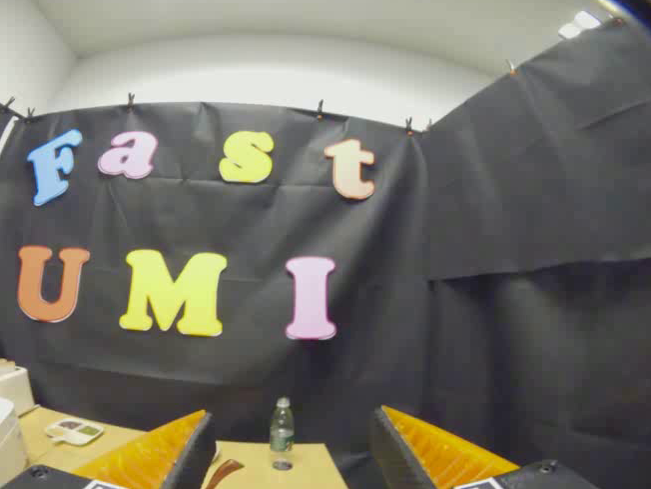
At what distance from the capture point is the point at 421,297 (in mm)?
1135

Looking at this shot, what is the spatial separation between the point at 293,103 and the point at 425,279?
41.28 inches

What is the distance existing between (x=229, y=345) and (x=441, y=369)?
73.3cm

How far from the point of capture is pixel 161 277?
39.57 inches

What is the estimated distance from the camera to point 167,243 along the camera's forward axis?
1.045 meters

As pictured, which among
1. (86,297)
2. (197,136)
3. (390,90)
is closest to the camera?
(86,297)

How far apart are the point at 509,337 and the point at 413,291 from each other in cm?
43.6

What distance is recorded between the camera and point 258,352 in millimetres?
985

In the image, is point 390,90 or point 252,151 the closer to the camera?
point 252,151

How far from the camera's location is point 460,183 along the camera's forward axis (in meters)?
1.121

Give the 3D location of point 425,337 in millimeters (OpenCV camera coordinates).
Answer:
(373, 369, 1087)

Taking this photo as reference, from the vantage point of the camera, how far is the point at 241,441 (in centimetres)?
89.1

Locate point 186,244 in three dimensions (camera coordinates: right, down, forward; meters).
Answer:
(-0.487, -0.011, 1.060)

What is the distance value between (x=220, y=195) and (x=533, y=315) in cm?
110.6

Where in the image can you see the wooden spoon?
[215, 479]

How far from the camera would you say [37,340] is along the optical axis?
2.554ft

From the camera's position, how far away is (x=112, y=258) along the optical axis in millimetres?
978

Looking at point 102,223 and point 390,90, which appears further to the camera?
point 390,90
